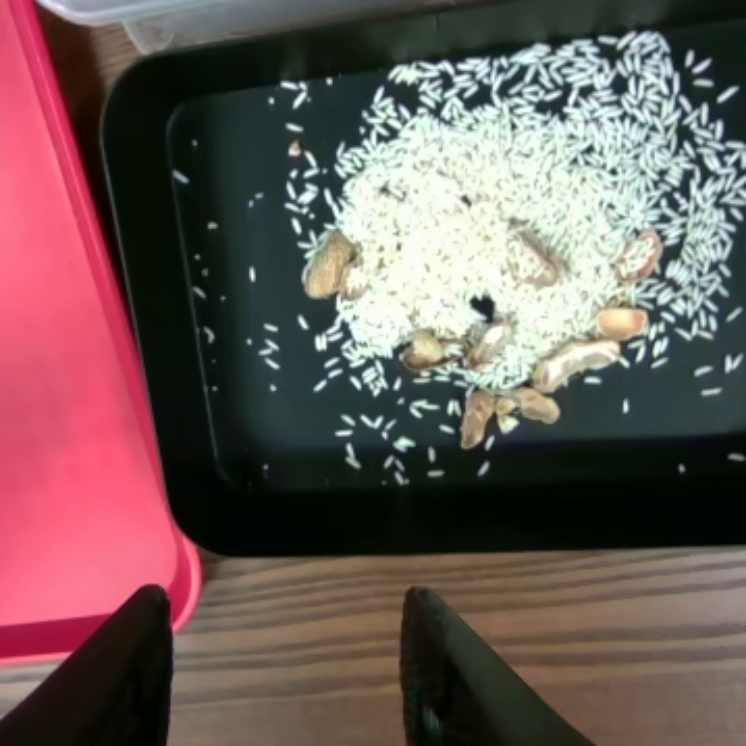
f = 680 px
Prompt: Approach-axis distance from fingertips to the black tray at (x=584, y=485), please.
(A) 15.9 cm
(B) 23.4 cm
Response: A

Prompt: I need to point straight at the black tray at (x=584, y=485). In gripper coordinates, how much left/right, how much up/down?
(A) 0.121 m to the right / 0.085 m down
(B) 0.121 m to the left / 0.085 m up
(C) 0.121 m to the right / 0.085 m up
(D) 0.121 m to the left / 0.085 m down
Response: A

